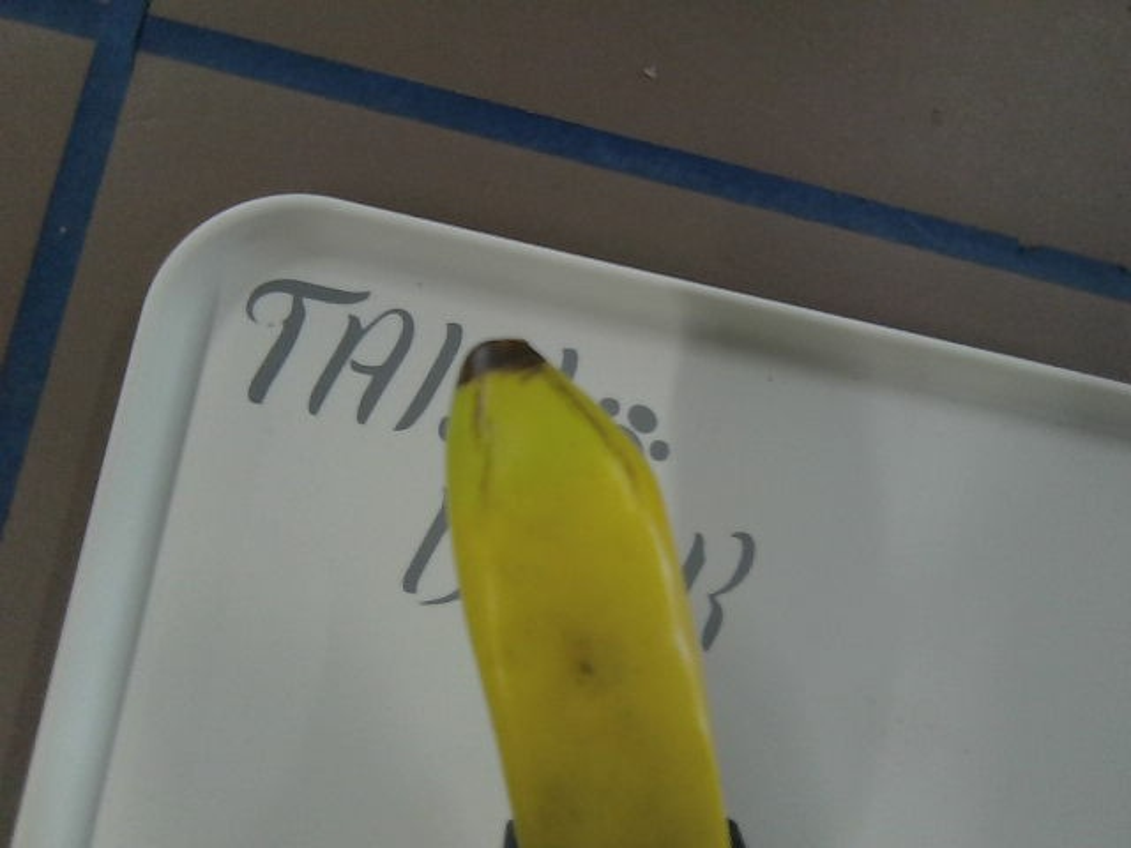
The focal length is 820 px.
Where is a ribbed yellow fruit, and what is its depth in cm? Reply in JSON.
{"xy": [571, 583], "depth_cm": 11.8}
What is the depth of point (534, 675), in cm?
11.5
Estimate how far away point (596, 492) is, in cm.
11.8
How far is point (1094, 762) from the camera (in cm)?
20.4
